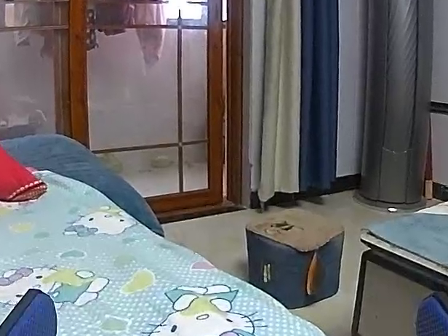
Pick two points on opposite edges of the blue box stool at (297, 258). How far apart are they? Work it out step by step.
True span ≈ 31.4 cm
Edges: (248, 258), (340, 258)
Span in the image = 340 - 248 = 92 px
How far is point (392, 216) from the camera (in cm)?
227.5
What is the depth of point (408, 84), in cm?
227.4
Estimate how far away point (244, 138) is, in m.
2.390
